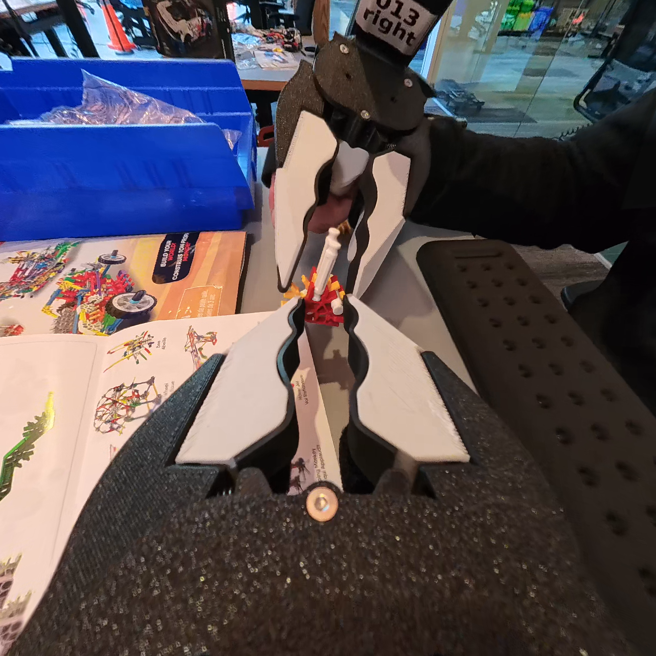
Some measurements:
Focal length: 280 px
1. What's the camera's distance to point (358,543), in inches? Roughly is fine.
About 2 inches
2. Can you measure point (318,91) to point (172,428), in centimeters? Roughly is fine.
About 19 centimeters
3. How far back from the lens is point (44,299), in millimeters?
About 227 millimeters
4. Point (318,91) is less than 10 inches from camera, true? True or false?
True
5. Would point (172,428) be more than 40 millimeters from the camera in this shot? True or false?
True
